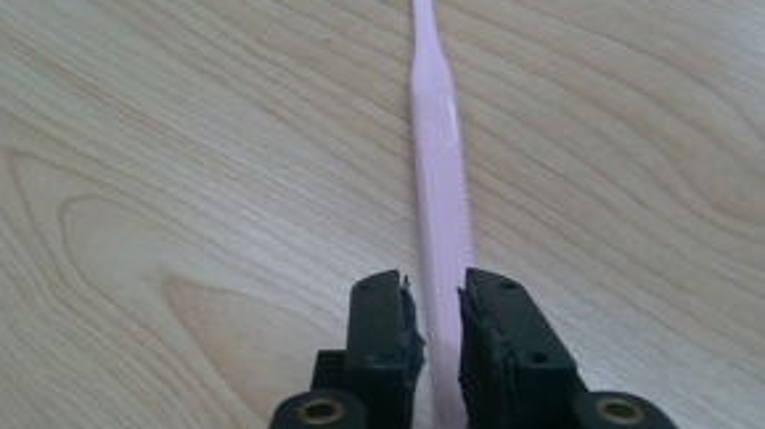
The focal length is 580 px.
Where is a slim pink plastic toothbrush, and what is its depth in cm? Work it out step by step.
Pixel: (438, 168)
Opposite edges: (421, 238), (472, 234)
Span in the image = √((472 - 421)² + (238 - 234)²) = 51 px
Actual span ≈ 1.3 cm
Depth = focal length × actual span / span in the image = 580 × 1.3 / 51 = 14.8 cm
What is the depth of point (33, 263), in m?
0.153
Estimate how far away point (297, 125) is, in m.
0.166
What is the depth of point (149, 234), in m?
0.154
